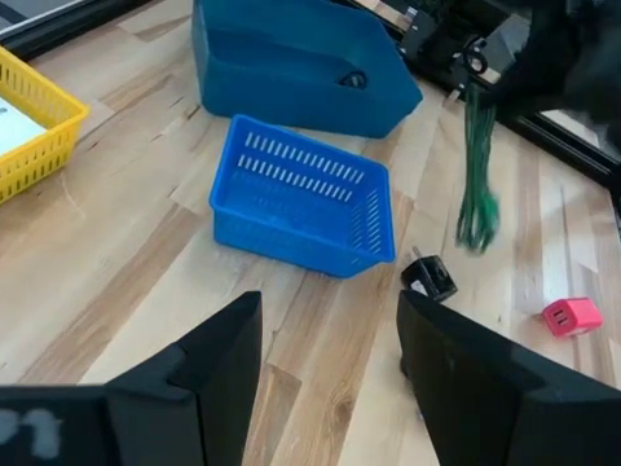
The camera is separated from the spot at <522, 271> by 0.49 metres.
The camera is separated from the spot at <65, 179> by 0.33 metres.
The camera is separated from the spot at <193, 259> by 0.33 metres.
